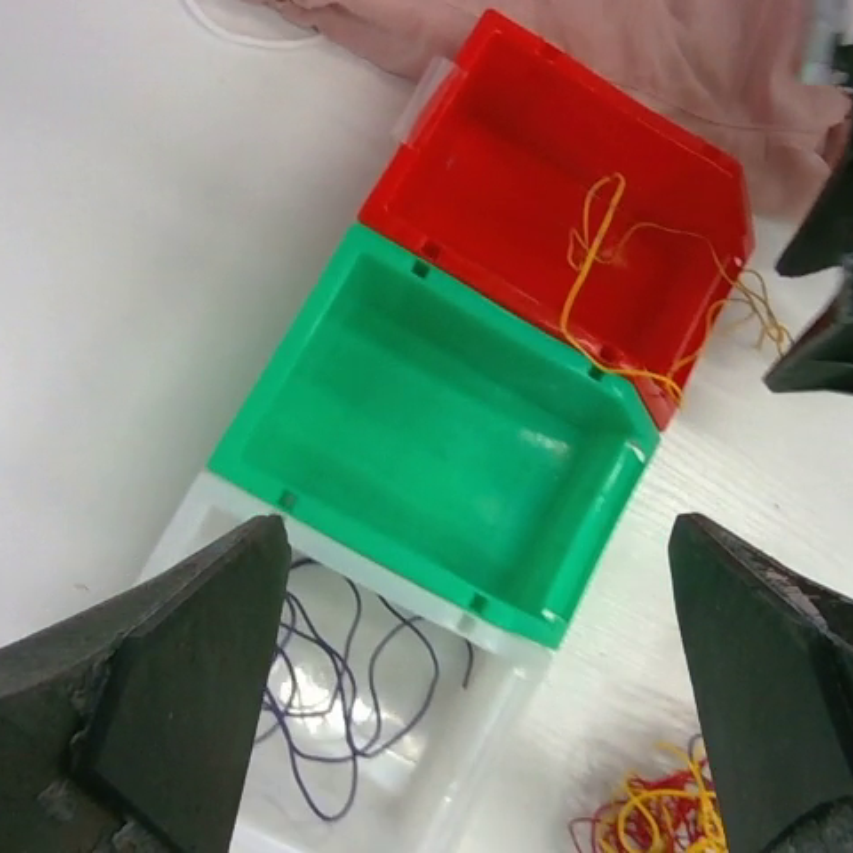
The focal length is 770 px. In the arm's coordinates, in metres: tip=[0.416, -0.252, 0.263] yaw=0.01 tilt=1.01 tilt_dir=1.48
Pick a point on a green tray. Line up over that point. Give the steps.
Green tray: at (434, 436)
Going straight down, the gripper lands at: (406, 524)
Error right in the picture ≈ 0.014 m
Error up in the picture ≈ 0.045 m
Picture right, in the arm's axes = (cos(yaw), sin(yaw)) = (cos(0.01), sin(0.01)) = (1.000, 0.010)
Picture up, in the arm's axes = (-sin(yaw), cos(yaw)) = (-0.010, 1.000)
Move = error right × picture right + error up × picture up = 0.014 × (1.000, 0.010) + 0.045 × (-0.010, 1.000) = (0.014, 0.045) m
Goal = tip + move = (0.416, -0.252) + (0.014, 0.045) = (0.430, -0.207) m
Length of the move = √(0.014² + 0.045²) = 0.047 m
Lined up before the move (within 0.02 m)? 0.047 ≥ 0.02, so no
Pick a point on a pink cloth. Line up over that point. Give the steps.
Pink cloth: at (702, 54)
Going straight down, the gripper lands at: (406, 524)
Error right in the picture ≈ 0.160 m
Error up in the picture ≈ 0.254 m
Picture right, in the arm's axes = (cos(yaw), sin(yaw)) = (cos(0.01), sin(0.01)) = (1.000, 0.010)
Picture up, in the arm's axes = (-sin(yaw), cos(yaw)) = (-0.010, 1.000)
Move = error right × picture right + error up × picture up = 0.160 × (1.000, 0.010) + 0.254 × (-0.010, 1.000) = (0.157, 0.256) m
Goal = tip + move = (0.416, -0.252) + (0.157, 0.256) = (0.573, 0.004) m
Length of the move = √(0.157² + 0.256²) = 0.300 m
Lined up before the move (within 0.02 m)? 0.300 ≥ 0.02, so no
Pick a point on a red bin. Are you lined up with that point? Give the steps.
Red bin: at (528, 128)
Going straight down, the gripper lands at: (406, 524)
Error right in the picture ≈ 0.060 m
Error up in the picture ≈ 0.201 m
Picture right, in the arm's axes = (cos(yaw), sin(yaw)) = (cos(0.01), sin(0.01)) = (1.000, 0.010)
Picture up, in the arm's axes = (-sin(yaw), cos(yaw)) = (-0.010, 1.000)
Move = error right × picture right + error up × picture up = 0.060 × (1.000, 0.010) + 0.201 × (-0.010, 1.000) = (0.058, 0.202) m
Goal = tip + move = (0.416, -0.252) + (0.058, 0.202) = (0.474, -0.050) m
Length of the move = √(0.058² + 0.202²) = 0.210 m
Lined up (within 0.02 m)? 0.210 ≥ 0.02, so no
